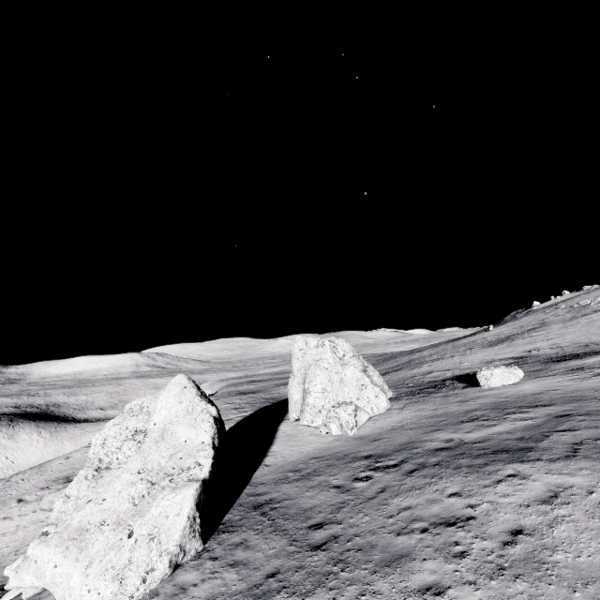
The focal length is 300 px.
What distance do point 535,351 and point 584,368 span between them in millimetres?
10603

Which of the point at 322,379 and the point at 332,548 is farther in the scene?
the point at 322,379

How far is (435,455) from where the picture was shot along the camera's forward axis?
1123 centimetres

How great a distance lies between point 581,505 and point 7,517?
33.6 meters

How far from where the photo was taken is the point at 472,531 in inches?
275

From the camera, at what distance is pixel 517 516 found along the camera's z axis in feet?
23.1

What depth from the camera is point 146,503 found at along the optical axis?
9977mm

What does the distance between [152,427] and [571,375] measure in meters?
23.3

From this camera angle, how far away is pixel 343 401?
18.2 meters

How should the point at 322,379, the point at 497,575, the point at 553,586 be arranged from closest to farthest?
the point at 553,586 < the point at 497,575 < the point at 322,379

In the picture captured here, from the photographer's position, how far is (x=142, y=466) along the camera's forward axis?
11398mm

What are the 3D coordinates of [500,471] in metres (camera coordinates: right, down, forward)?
(5.84, 4.99, 8.75)

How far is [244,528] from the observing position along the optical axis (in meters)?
10.3

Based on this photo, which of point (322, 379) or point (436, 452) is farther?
point (322, 379)

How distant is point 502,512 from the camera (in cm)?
725

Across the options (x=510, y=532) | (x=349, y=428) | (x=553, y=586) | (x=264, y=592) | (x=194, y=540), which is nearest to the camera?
(x=553, y=586)

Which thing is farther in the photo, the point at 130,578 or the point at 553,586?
the point at 130,578

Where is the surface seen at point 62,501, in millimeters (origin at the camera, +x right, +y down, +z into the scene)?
(-8188, 6928, 10336)

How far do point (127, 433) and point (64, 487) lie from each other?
63.6 feet

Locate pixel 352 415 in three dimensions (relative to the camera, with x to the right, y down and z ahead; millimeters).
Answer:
(2938, 6537, 16938)

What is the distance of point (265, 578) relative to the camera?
7586 mm

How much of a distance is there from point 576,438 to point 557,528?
4866 mm

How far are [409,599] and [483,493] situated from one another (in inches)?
143
